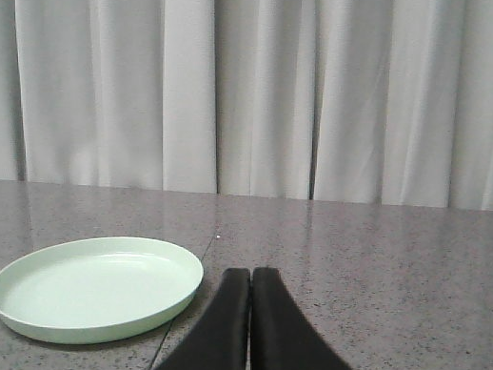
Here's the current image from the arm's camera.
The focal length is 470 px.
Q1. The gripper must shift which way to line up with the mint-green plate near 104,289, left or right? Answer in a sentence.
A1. In this image, the mint-green plate near 104,289 sits on the gripper's left.

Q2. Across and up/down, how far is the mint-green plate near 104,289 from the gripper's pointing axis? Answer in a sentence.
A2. To line the gripper up with the mint-green plate near 104,289 in its own frame, it should move 13.9 centimetres left and 18.6 centimetres down.

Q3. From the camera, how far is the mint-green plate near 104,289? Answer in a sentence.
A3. The mint-green plate near 104,289 lies at roughly 45.2 centimetres from the camera.

